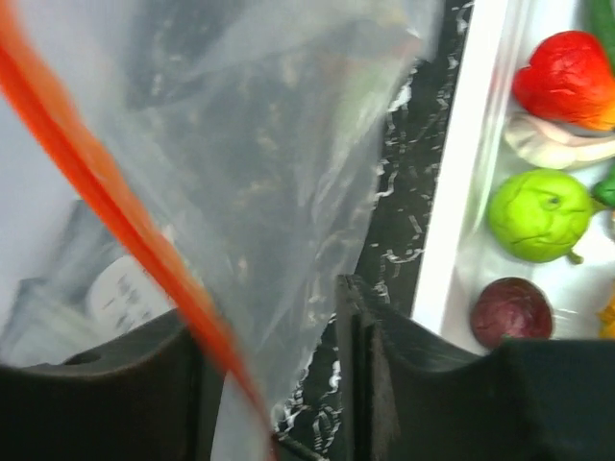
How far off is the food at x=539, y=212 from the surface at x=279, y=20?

0.330 meters

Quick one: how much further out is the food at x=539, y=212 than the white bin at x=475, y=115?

0.052 meters

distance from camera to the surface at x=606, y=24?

0.300 meters

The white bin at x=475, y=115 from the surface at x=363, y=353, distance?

0.171 meters

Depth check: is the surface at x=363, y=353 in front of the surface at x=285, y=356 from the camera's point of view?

yes

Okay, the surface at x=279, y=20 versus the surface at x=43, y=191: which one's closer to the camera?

the surface at x=279, y=20

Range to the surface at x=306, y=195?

0.418 meters

